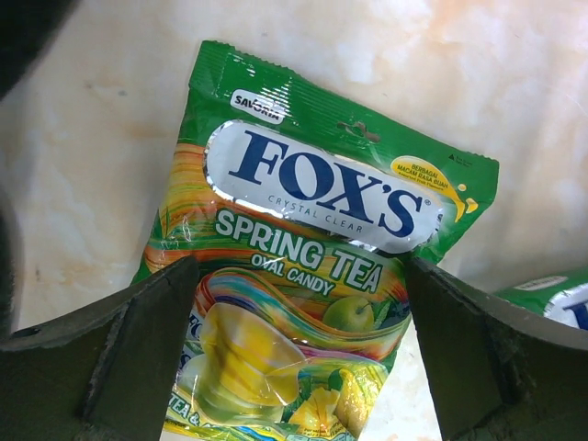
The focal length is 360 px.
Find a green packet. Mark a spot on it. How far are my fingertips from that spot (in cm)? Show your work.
Where the fingertips would meet: pixel (301, 267), depth ~ 14.9 cm
Green packet: pixel (303, 197), depth ~ 13.8 cm
Ahead = object depth - fingertip depth = 13.8 - 14.9 = -1.1 cm
Right of the fingertips ~ 0.1 cm
Down from the fingertips ~ -2.8 cm
Straight-line distance = sqrt(ahead**2 + right**2 + down**2) = sqrt((-1.1)**2 + 0.1**2 + (-2.8)**2) = 3.0 cm
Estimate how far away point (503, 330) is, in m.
0.078
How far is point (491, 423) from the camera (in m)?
0.082
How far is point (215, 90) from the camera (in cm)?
14.5
